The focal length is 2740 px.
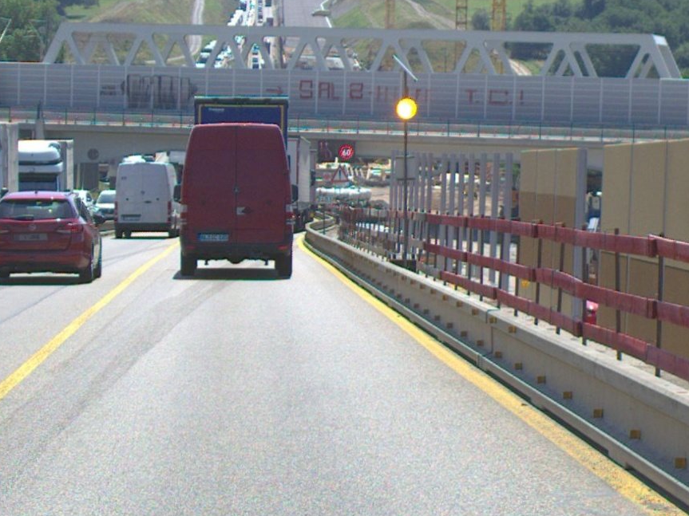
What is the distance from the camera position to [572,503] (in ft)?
44.2

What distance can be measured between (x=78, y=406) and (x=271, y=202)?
27238mm

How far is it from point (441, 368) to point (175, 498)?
33.1 ft

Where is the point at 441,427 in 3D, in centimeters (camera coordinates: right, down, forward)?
(63, 109, 1775)

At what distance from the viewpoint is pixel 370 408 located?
62.4 feet

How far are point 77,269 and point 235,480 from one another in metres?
29.3

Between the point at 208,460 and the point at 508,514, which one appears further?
the point at 208,460

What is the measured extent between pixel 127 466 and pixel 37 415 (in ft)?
10.6

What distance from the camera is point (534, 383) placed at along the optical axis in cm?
2121

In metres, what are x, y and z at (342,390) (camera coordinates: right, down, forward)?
(-0.01, 1.00, 20.79)

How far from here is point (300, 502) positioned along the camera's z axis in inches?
522

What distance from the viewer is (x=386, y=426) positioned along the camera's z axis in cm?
1759

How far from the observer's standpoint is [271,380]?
70.8ft

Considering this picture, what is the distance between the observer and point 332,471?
1492 cm

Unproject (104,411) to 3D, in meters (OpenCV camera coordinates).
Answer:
(-1.61, 1.03, 18.35)

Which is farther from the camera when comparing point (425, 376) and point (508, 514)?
point (425, 376)

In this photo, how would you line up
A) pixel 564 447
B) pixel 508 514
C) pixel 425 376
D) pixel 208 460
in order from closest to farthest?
pixel 508 514
pixel 208 460
pixel 564 447
pixel 425 376

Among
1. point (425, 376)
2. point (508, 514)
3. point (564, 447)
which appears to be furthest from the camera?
point (425, 376)

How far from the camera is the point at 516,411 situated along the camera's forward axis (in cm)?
1913

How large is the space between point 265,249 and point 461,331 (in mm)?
18758

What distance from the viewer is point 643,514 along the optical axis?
1310 cm

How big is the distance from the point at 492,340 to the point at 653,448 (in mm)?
9942
